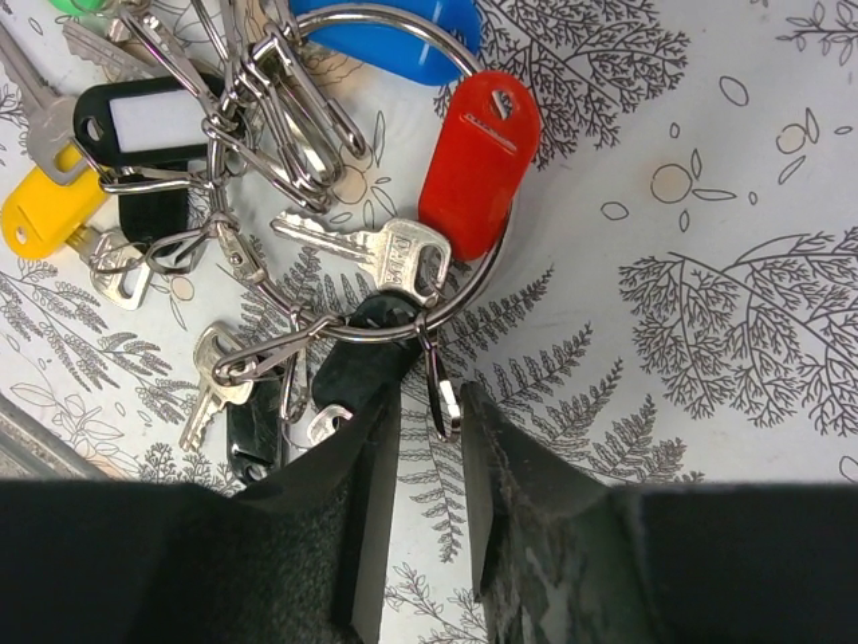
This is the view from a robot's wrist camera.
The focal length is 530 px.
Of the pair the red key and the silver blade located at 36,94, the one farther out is the silver blade.
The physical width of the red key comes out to 2.2 cm.
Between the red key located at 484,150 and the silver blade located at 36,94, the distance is 14.0 cm.
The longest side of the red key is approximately 4.3 cm.
